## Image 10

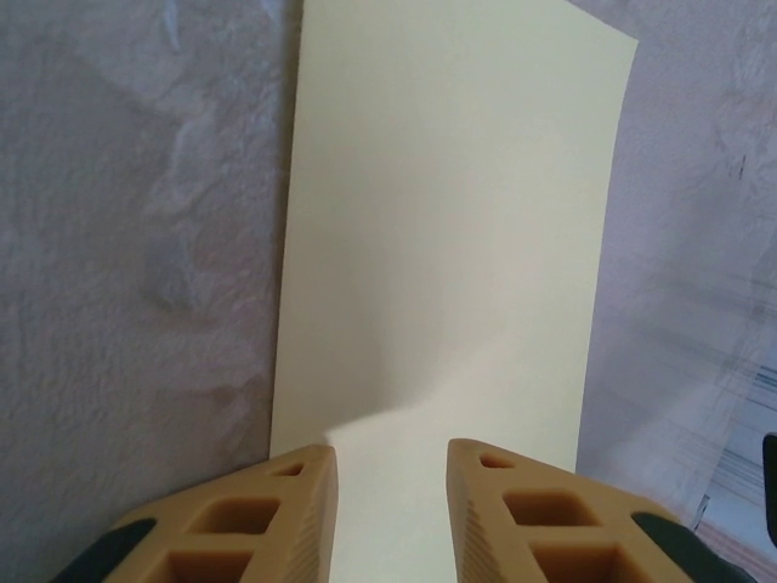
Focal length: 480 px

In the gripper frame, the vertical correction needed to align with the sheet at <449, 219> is 4 cm up.
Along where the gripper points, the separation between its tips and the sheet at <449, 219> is 2 cm.
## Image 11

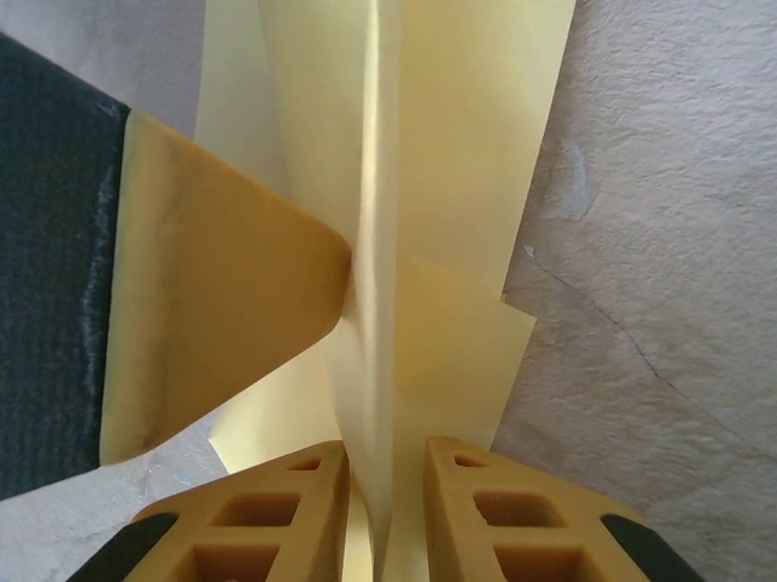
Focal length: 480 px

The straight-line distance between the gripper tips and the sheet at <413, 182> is 5 cm.
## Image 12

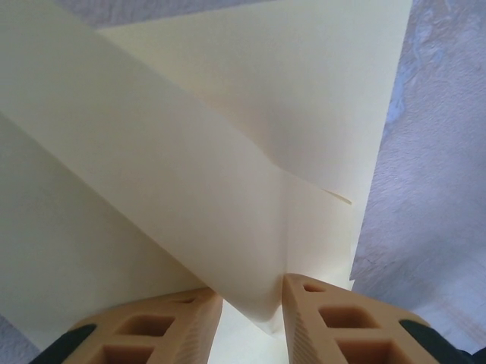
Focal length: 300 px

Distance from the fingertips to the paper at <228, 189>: 4 cm.
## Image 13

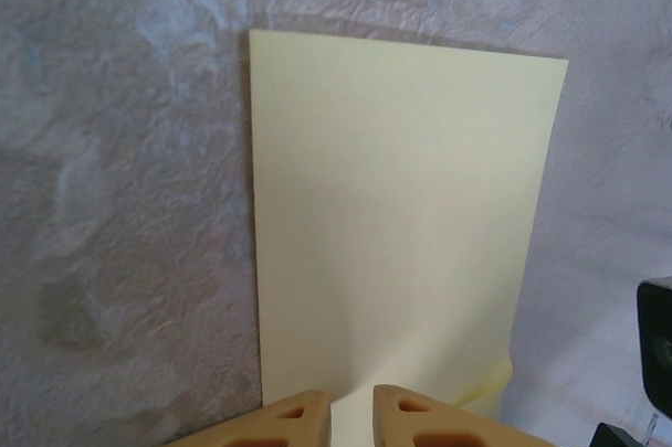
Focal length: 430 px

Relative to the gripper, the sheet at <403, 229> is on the right.
